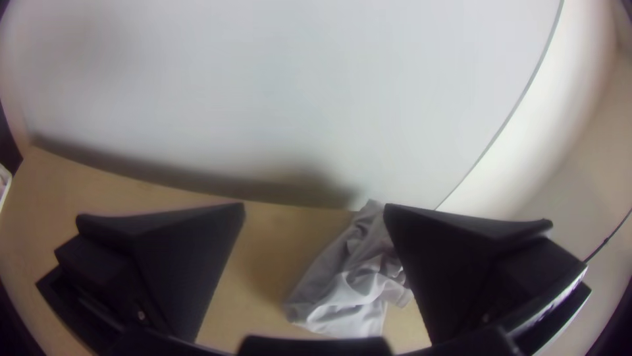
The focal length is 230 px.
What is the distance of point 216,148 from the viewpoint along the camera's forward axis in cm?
50.0

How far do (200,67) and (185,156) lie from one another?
0.249m

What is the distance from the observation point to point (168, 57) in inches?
13.36

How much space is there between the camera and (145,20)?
276 millimetres

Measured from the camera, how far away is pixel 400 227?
0.090 metres

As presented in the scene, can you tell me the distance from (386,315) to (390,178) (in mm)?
390

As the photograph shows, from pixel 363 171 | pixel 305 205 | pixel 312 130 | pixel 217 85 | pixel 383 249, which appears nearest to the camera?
pixel 383 249

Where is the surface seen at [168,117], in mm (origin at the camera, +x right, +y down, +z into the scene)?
(-334, -75, 427)

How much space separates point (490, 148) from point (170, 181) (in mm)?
1014

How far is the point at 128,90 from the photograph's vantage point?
0.363 metres

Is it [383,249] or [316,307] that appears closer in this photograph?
[316,307]

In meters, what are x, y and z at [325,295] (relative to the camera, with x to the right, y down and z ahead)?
(0.013, 0.203, 0.272)

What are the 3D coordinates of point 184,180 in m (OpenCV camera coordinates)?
(-0.377, 0.083, 0.562)

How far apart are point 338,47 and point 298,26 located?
0.080 m

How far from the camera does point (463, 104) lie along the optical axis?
1.542ft

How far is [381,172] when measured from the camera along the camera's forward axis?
1.994 ft

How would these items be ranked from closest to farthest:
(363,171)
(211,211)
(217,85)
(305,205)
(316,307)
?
(211,211), (316,307), (217,85), (363,171), (305,205)

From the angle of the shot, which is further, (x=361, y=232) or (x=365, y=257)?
(x=361, y=232)

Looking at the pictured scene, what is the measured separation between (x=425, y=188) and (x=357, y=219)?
363 mm

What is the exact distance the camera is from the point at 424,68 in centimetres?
40.8

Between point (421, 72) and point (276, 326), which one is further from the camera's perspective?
point (421, 72)

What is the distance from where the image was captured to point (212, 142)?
489 millimetres

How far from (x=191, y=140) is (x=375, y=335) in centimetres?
54.9
